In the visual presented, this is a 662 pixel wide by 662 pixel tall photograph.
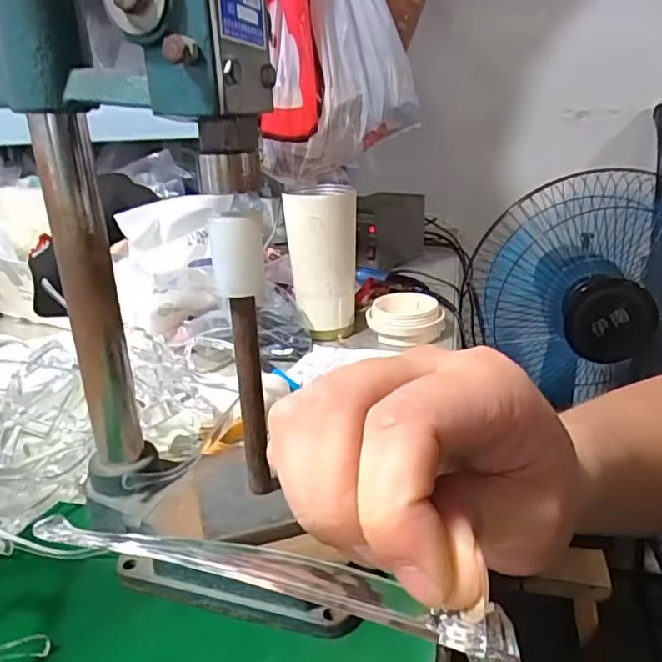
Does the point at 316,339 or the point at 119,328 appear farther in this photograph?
the point at 316,339

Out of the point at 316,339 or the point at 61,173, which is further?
the point at 316,339

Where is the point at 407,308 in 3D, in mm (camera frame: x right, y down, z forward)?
(88, -26, 671)

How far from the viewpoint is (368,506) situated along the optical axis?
12.8cm

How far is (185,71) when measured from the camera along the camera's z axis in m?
0.244

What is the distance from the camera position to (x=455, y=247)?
1033 millimetres

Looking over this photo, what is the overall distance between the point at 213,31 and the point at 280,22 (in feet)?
1.387

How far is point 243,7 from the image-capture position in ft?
0.818

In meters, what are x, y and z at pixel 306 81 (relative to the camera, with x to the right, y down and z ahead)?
(-0.027, -0.273, 0.635)

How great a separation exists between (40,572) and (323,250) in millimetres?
389

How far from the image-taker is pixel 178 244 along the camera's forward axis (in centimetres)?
65.4

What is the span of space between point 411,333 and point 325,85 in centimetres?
29.5

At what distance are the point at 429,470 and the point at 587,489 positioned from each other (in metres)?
0.112

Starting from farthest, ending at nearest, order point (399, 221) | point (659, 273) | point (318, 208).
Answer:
point (399, 221) > point (659, 273) > point (318, 208)

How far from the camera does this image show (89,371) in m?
0.348

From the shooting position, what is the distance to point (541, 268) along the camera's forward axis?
2.313 feet

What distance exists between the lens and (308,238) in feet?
2.015

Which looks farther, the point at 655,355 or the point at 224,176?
the point at 655,355

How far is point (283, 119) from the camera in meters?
0.665

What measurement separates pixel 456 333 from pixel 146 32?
1.742 feet

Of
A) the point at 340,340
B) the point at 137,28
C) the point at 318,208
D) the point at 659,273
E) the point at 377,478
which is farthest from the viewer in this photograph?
the point at 659,273

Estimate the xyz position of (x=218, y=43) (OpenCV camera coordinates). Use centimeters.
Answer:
(-4.6, -11.8, 23.9)

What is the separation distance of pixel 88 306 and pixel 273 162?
41.8cm
